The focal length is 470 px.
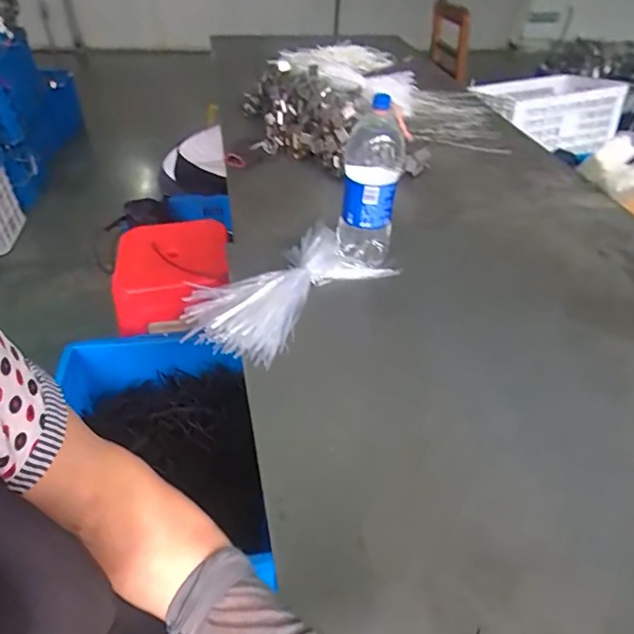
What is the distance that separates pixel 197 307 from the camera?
0.878 meters

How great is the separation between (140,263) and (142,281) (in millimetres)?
80

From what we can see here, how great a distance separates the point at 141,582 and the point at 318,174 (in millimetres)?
1130

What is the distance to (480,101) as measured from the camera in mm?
1892

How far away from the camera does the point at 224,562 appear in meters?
0.364

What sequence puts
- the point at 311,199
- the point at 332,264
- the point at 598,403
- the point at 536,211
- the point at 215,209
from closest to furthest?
the point at 598,403 → the point at 332,264 → the point at 536,211 → the point at 311,199 → the point at 215,209

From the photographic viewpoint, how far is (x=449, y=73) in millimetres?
2358

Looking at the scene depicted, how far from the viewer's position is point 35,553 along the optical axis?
9.16 inches

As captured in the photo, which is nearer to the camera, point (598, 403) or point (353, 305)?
point (598, 403)

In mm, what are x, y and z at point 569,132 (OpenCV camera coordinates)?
(920, -674, 1730)

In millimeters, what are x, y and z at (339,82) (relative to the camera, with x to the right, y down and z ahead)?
(69, -711, 1439)

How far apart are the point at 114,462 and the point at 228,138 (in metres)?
1.289

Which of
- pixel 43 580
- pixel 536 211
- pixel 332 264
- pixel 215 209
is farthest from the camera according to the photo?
pixel 215 209

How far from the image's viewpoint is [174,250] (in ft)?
4.024

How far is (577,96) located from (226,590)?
184.6cm

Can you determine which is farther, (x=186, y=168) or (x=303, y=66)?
(x=186, y=168)

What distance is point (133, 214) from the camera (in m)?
1.872

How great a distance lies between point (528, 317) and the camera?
957mm

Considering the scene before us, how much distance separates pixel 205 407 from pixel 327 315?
0.347 metres

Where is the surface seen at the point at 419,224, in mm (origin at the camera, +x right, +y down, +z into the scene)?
(238, -215, 1107)

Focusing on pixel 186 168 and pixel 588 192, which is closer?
pixel 588 192

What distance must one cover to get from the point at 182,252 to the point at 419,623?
3.185 feet

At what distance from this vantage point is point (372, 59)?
2.185 metres
